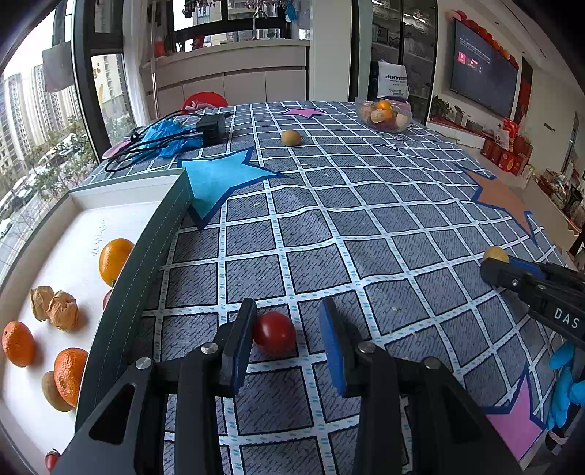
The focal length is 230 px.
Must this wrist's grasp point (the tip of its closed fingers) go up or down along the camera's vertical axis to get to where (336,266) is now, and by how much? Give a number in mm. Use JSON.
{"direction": "up", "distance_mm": 24}

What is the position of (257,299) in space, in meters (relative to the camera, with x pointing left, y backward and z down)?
(0.018, -0.133, 0.030)

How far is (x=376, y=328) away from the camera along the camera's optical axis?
0.384ft

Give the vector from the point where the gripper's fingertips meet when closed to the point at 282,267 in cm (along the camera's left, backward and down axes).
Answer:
(0.3, -1.9, -2.3)

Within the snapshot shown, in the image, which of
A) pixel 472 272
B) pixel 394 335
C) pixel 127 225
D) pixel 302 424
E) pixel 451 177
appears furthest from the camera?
pixel 451 177

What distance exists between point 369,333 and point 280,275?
0.066 m

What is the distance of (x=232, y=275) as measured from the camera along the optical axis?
0.145 m

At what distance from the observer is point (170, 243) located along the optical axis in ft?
0.548

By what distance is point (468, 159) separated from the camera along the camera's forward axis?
299 mm

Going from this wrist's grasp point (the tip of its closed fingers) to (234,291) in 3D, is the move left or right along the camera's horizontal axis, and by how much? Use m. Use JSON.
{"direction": "left", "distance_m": 0.033}

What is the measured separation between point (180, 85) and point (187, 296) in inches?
62.68

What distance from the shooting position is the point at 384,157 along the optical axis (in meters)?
0.276

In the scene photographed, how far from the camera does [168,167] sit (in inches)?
10.40

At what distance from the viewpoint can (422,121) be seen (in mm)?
1751

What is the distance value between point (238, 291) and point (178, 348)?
0.052 metres

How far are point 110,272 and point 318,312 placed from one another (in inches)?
5.27

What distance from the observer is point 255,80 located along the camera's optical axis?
3.887ft

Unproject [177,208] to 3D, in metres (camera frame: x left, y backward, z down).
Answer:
(0.095, -0.175, -0.036)

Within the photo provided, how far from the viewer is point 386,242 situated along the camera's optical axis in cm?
16.3

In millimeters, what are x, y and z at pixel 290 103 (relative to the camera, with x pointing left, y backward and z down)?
(-10, -512, -390)

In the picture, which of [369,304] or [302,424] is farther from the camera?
[369,304]

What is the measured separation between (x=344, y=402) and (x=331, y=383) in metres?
0.012

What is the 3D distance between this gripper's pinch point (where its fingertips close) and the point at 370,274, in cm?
6.0

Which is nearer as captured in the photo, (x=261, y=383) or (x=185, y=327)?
(x=261, y=383)

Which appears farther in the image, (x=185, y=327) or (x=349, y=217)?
(x=349, y=217)

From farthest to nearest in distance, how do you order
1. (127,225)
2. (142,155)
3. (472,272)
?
1. (142,155)
2. (127,225)
3. (472,272)

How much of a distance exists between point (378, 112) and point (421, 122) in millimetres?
2178
